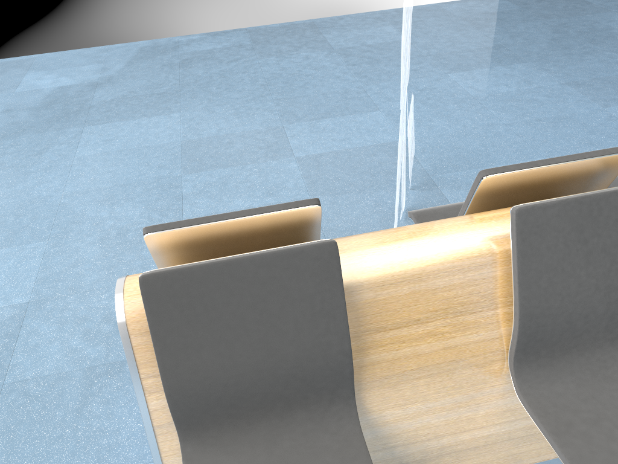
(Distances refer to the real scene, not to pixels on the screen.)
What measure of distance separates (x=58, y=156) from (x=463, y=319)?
3.23 m

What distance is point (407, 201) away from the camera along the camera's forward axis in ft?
9.91

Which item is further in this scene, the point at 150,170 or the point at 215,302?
the point at 150,170

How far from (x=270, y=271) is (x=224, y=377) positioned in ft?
1.00

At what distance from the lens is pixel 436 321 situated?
4.95ft

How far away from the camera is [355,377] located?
4.97 feet

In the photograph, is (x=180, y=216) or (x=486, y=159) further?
(x=486, y=159)

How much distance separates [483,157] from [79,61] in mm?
4149

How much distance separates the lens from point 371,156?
345cm

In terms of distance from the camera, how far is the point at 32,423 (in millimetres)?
2019

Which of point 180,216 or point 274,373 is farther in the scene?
point 180,216

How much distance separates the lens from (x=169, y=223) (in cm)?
144

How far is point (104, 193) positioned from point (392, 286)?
7.92 feet

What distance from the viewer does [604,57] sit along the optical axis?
453cm

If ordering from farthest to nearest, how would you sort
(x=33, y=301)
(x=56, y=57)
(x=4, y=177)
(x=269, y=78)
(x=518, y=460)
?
1. (x=56, y=57)
2. (x=269, y=78)
3. (x=4, y=177)
4. (x=33, y=301)
5. (x=518, y=460)

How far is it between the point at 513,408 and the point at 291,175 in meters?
2.05

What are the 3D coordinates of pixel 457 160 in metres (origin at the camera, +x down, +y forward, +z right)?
(-0.45, 3.34, 0.93)

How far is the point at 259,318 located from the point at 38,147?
128 inches

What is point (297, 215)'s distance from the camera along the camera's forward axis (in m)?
1.50

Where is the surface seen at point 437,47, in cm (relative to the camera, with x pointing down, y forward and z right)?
(-172, 500, 120)

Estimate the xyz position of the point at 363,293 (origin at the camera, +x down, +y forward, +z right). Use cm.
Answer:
(17, 145, 15)

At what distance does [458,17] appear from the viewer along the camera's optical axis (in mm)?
5704

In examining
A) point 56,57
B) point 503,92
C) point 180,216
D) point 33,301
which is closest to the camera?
point 33,301
